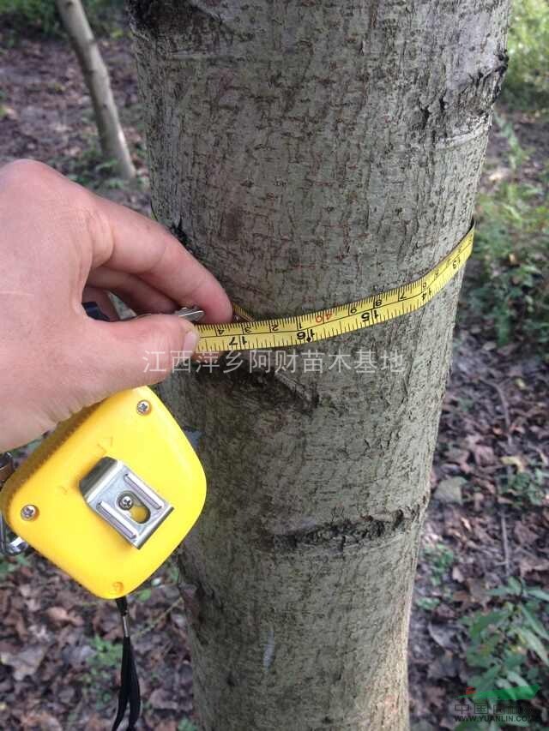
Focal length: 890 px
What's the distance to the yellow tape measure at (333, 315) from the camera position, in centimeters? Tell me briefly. Measured from the camera, the yellow tape measure at (333, 315) is 34 centimeters away.
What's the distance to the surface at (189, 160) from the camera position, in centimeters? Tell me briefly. Measured from the camera, the surface at (189, 160) is 33 centimeters away.
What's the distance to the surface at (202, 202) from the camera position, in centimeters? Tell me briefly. Measured from the camera, the surface at (202, 202) is 34 centimeters away.
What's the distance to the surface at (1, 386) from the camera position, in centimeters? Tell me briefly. Measured from the camera, the surface at (1, 386) is 33 centimeters away.
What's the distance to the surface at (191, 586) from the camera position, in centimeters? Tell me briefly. Measured from the camera, the surface at (191, 586) is 46 centimeters away.
